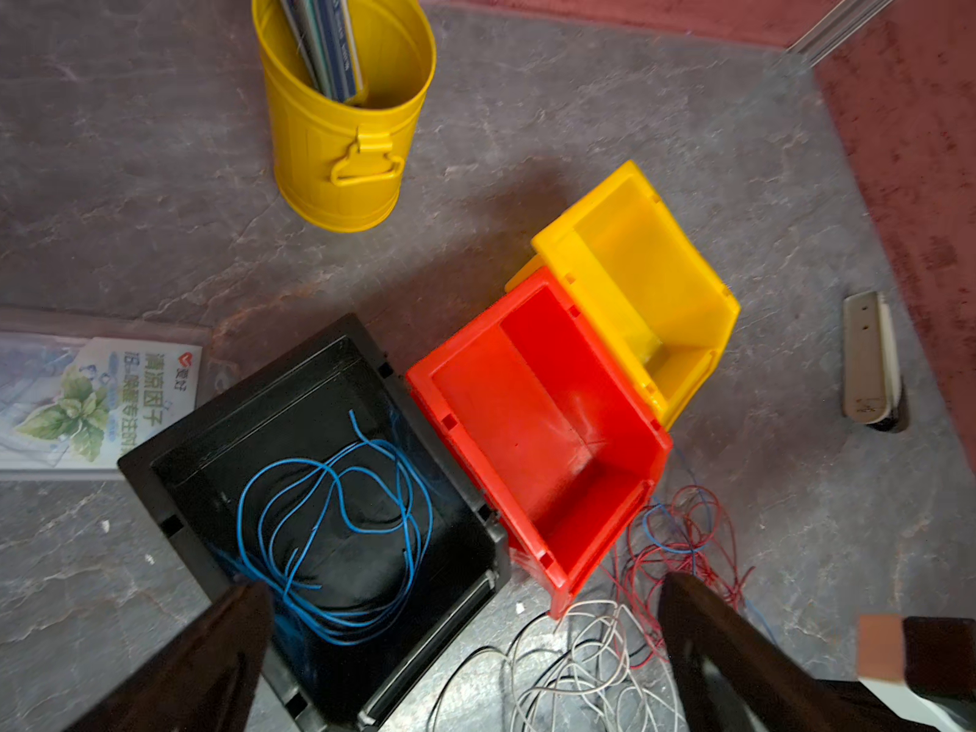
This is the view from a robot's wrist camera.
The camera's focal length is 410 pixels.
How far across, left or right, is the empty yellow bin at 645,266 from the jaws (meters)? Right: 0.154 meters
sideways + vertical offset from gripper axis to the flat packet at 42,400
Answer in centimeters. Left: 23.3 centimeters and down: 3.1 centimeters
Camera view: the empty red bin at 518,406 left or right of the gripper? Right
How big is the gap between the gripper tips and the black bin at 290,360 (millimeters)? 148 millimeters
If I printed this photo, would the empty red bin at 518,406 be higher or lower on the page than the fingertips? Higher
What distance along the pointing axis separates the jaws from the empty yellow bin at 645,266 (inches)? 11.3 inches
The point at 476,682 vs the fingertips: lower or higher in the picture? Lower
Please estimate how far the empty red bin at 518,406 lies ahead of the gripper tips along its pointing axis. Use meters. 0.213 meters
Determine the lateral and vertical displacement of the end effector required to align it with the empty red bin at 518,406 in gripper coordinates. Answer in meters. Right: 0.042 meters and down: 0.087 meters
